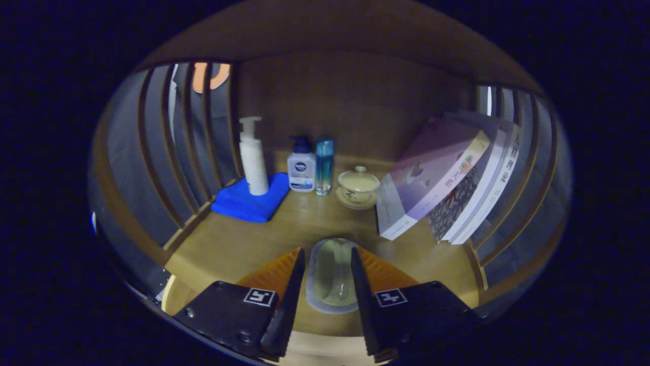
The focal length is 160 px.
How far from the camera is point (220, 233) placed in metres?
0.225

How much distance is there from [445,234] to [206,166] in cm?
47.3

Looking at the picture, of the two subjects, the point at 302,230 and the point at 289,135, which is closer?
the point at 302,230

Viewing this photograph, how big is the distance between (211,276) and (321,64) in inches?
17.91

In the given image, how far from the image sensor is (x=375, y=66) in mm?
219

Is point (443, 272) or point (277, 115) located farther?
point (277, 115)

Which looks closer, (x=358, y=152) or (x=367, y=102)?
(x=367, y=102)

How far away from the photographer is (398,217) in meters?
0.218

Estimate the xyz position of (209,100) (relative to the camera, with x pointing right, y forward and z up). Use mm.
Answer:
(-233, 206, 188)

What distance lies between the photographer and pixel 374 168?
0.340m

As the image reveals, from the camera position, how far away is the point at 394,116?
0.892 feet

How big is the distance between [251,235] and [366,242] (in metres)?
0.186

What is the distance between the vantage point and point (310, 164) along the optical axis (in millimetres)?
317

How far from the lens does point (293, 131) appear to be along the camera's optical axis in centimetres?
32.4

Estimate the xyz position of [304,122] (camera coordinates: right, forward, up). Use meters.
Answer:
(-0.051, 0.310, 0.147)

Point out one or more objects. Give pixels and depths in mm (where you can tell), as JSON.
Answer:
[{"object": "saucer", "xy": [356, 206], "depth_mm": 300}, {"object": "slim blue glass bottle", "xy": [324, 165]}, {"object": "white pump bottle", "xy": [254, 157], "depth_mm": 288}, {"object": "folded blue cloth", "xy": [251, 201], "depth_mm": 287}, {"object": "wooden counter", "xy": [229, 243], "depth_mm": 211}]

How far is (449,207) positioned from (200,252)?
42.3 centimetres

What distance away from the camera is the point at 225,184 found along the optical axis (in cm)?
32.0
